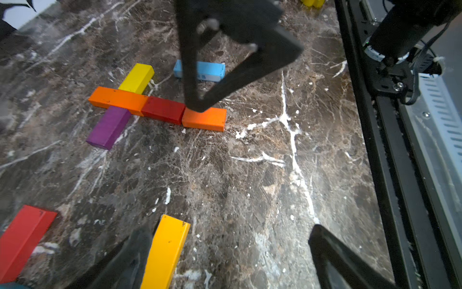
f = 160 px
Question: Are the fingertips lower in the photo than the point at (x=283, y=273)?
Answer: No

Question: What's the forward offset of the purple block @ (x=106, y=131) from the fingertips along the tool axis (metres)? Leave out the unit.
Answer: 0.140

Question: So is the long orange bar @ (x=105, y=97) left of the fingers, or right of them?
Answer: left

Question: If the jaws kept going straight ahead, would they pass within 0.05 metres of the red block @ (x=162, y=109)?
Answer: No

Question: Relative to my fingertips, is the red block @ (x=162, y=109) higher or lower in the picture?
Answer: Higher

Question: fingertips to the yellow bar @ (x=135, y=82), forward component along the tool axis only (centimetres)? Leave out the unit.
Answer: 21.2

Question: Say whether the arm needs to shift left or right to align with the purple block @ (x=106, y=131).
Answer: left

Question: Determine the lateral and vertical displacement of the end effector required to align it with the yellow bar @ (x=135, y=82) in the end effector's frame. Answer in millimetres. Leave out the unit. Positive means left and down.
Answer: (+148, -47)

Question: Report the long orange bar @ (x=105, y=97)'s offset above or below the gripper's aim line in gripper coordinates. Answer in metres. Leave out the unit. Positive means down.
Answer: -0.030

